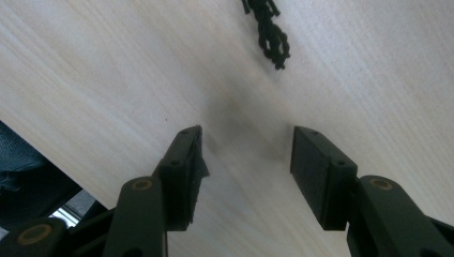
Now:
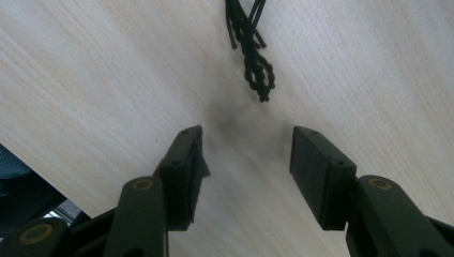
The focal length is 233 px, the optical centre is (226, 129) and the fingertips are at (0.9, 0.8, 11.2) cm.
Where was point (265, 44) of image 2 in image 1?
[278, 11]
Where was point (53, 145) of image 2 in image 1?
[62, 128]
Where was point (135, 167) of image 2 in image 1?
[141, 159]
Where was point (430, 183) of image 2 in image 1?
out of view
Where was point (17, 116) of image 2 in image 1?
[25, 98]
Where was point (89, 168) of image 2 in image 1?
[101, 155]
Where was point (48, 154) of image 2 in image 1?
[57, 138]
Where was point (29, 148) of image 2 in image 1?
[38, 131]
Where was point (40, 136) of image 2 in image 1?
[48, 119]
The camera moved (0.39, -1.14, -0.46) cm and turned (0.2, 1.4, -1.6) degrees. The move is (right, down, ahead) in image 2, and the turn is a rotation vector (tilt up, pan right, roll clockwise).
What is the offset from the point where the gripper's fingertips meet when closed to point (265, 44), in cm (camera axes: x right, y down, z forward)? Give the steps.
In image 1: (278, 11)
Lens distortion: small
Without the rotation = (278, 11) rotated by (-0.2, -1.4, 1.6) degrees = (275, 14)
Shift in y = 14 - 44 = -30 px
Pixels from centre = 14 - 129 = -115 px
Depth = (focal length * move down - pixels from centre * move ahead) / shift = (233 * (-1.14) - (-115) * (-0.46)) / (-30) = (-265.62 - 52.9) / (-30) = -318.52 / (-30) = 10.6 cm
Right of the camera = (x - centre x) * depth / focal length = (265 - 226) * 10.6 / 233 = 1.8 cm
Down from the camera = (y - centre y) * depth / focal length = (44 - 129) * 10.6 / 233 = -3.9 cm
Offset = (right, down, depth) - fingertips = (1.8, -3.9, 10.6) - (0.9, 0.8, 11.2) = (0.9, -4.7, -0.6) cm
Between the fingers? no
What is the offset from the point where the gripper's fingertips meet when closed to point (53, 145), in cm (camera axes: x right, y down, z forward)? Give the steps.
In image 1: (62, 128)
Lens distortion: small
Without the rotation = (62, 128) rotated by (-0.2, -1.4, 1.6) degrees = (53, 124)
Shift in y = 124 - 145 = -21 px
Pixels from centre = 124 - 129 = -5 px
Depth = (focal length * move down - pixels from centre * move ahead) / shift = (233 * (-1.14) - (-5) * (-0.46)) / (-21) = (-265.62 - 2.3) / (-21) = -267.92 / (-21) = 12.8 cm
Right of the camera = (x - centre x) * depth / focal length = (53 - 226) * 12.8 / 233 = -9.5 cm
Down from the camera = (y - centre y) * depth / focal length = (145 - 129) * 12.8 / 233 = 0.9 cm
Offset = (right, down, depth) - fingertips = (-9.5, 0.9, 12.8) - (0.9, 0.8, 11.2) = (-10.4, 0.1, 1.6) cm
Between the fingers? no
